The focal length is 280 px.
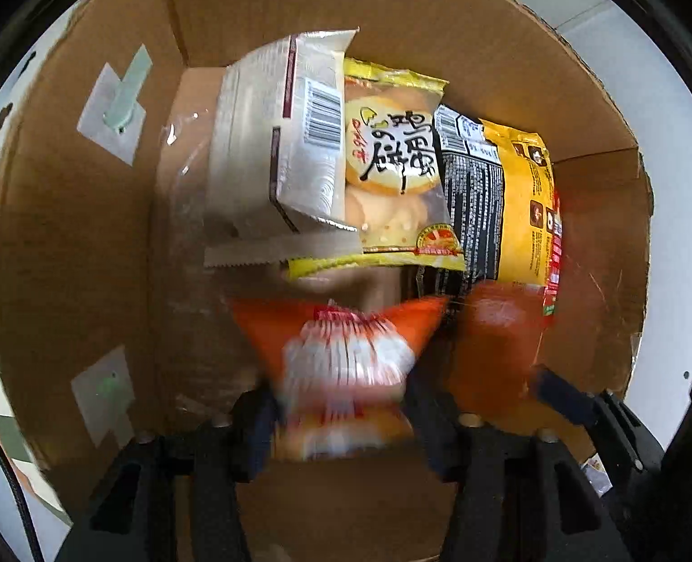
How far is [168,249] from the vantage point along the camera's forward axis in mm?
123

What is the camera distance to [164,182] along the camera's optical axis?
118 millimetres

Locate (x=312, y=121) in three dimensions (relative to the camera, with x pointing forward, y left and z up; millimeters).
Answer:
(89, 12, 58)

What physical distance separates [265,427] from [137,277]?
0.10 metres

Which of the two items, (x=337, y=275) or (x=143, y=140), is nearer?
(x=143, y=140)

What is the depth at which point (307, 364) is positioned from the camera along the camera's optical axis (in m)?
0.09

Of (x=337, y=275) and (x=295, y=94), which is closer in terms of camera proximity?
(x=295, y=94)

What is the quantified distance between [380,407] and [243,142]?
4.31 inches

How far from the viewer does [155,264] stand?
121 millimetres

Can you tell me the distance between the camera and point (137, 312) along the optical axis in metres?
0.11

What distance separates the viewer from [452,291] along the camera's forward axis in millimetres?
140

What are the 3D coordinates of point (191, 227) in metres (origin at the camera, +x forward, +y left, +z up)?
(0.125, 0.080, 0.028)

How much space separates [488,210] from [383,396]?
11.4cm

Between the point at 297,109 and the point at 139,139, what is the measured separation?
77 millimetres

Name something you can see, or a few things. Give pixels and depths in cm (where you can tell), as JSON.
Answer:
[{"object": "black-and-yellow pack", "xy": [490, 191], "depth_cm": 13.7}, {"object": "bright orange snack bag", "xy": [346, 362], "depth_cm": 9.4}, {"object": "brown cardboard box", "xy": [71, 236]}, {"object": "yellow biscuit bag", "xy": [396, 168], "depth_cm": 10.9}, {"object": "white pack", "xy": [269, 146], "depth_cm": 8.7}]

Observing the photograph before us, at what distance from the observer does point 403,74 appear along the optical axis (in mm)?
118

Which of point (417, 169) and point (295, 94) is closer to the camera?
point (295, 94)

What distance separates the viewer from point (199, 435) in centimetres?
6.4
